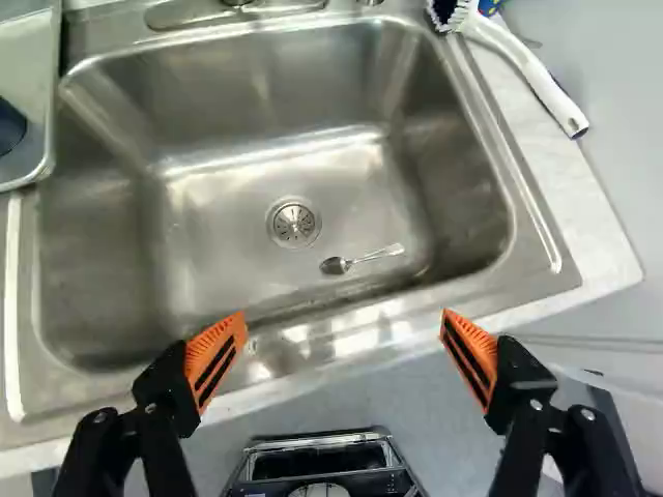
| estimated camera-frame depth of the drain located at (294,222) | 19.5 inches |
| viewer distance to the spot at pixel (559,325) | 17.8 inches |
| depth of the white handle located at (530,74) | 13.6 inches |
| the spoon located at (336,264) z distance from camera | 18.9 inches |
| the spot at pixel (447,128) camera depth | 15.4 inches |
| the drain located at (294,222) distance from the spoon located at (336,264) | 4.7 inches |
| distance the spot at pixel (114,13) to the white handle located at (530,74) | 23.7 inches |
